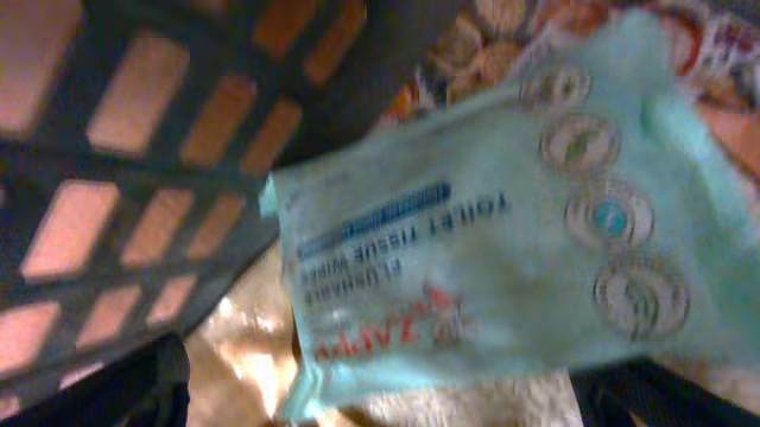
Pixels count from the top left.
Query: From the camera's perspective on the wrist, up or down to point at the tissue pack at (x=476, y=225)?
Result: Up
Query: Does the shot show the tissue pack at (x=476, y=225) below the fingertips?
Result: No
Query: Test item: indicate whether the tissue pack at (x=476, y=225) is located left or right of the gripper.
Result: Right
